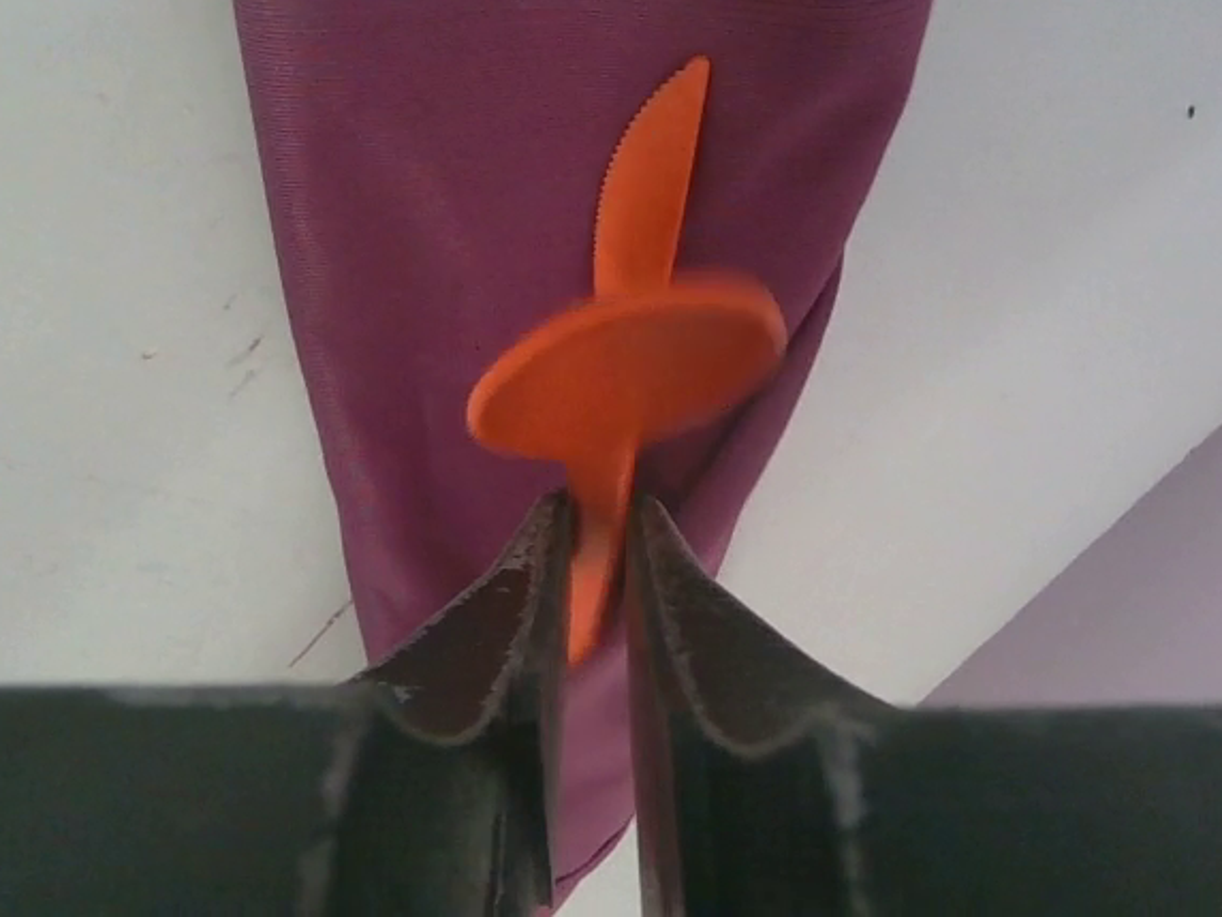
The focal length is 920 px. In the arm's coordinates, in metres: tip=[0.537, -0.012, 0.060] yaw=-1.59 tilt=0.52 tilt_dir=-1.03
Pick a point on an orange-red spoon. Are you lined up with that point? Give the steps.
Orange-red spoon: at (648, 360)
Spot straight below the gripper: (554, 447)
Gap right in the image ≈ 0.017 m
Gap up in the image ≈ 0.014 m
Image right, in the arm's axes = (cos(yaw), sin(yaw)) = (cos(-1.59), sin(-1.59)) = (-0.019, -1.000)
Image up, in the arm's axes = (-sin(yaw), cos(yaw)) = (1.000, -0.019)
Move = gap right × image right + gap up × image up = 0.017 × (-0.019, -1.000) + 0.014 × (1.000, -0.019) = (0.014, -0.017) m
Target = tip + move = (0.537, -0.012) + (0.014, -0.017) = (0.551, -0.029) m
Length of the move = √(0.014² + (-0.017)²) = 0.022 m
Lined up (within 0.02 m)? 0.022 ≥ 0.02, so no
